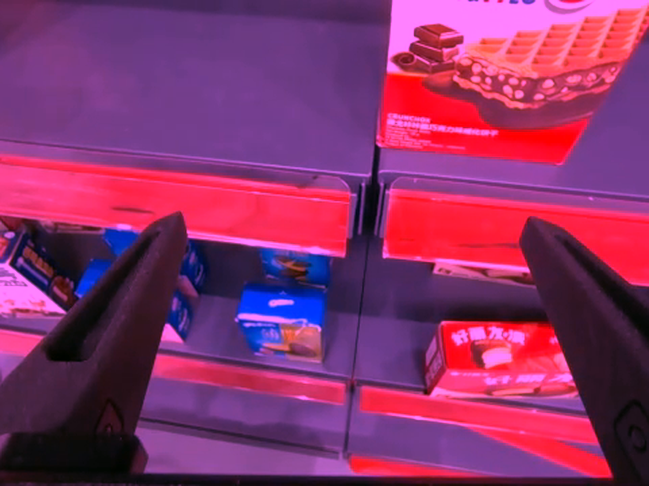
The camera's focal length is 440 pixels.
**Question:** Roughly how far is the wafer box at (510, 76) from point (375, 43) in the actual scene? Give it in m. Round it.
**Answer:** 0.12 m

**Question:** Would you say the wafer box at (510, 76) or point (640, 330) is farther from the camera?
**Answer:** the wafer box at (510, 76)

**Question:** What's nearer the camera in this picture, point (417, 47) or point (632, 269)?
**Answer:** point (417, 47)

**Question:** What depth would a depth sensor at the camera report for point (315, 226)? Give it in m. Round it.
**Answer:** 0.23 m

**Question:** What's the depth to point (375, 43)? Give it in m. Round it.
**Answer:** 0.28 m

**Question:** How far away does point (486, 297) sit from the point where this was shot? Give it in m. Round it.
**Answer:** 0.57 m

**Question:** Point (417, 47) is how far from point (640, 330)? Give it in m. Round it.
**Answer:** 0.13 m

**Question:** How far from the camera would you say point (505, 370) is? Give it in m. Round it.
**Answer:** 0.44 m

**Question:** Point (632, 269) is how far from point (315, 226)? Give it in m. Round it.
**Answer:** 0.16 m

